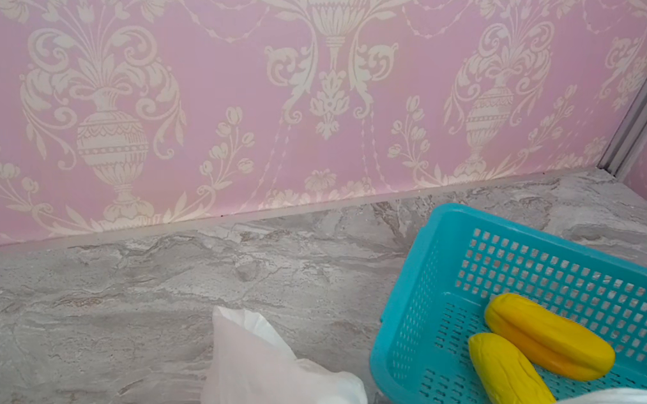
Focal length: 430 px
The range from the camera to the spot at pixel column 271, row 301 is 20.5 in.
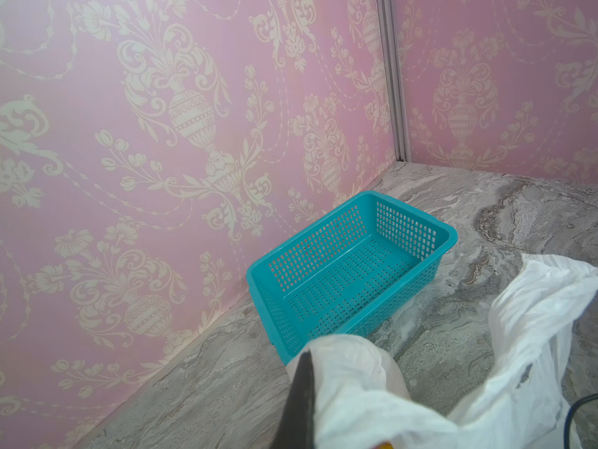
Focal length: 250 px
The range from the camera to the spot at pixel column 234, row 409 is 17.9 in.
